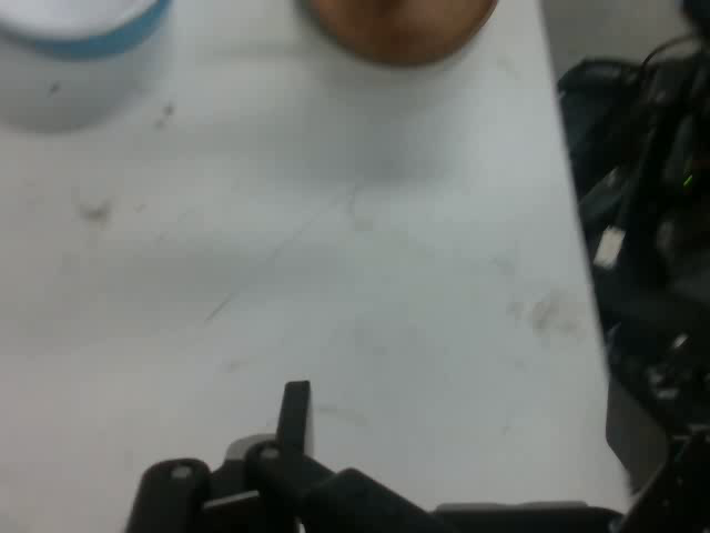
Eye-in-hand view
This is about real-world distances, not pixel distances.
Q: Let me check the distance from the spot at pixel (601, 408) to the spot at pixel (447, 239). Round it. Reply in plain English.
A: That's roughly 14 cm.
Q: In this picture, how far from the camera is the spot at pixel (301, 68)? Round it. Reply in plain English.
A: Its depth is about 47 cm.
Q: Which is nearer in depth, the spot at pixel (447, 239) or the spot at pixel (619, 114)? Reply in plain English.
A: The spot at pixel (447, 239) is closer to the camera.
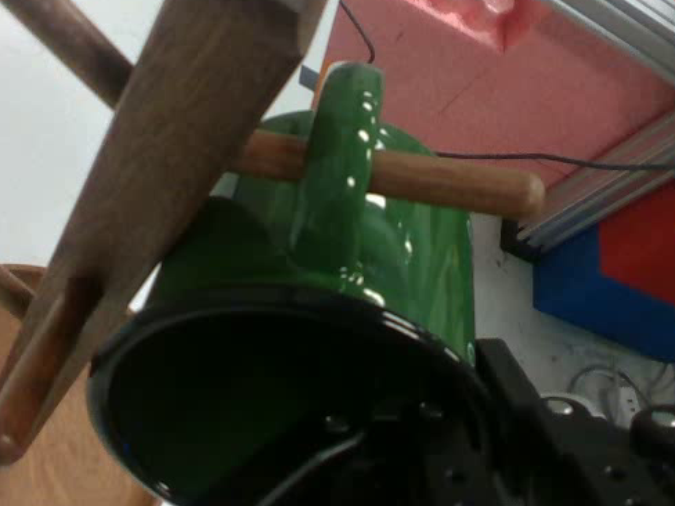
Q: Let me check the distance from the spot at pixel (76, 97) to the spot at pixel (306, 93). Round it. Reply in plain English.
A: That's roughly 17 cm.
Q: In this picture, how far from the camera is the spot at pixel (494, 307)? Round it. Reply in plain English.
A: Its depth is about 140 cm.
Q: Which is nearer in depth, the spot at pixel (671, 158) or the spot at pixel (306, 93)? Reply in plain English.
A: The spot at pixel (306, 93) is closer to the camera.
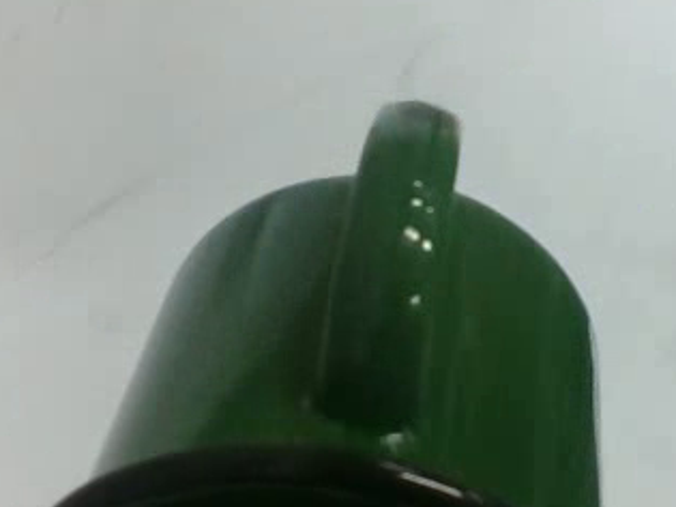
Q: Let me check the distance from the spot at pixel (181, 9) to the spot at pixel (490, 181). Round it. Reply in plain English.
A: That's roughly 11 cm.
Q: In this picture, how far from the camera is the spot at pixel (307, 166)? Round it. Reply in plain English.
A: Its depth is about 42 cm.
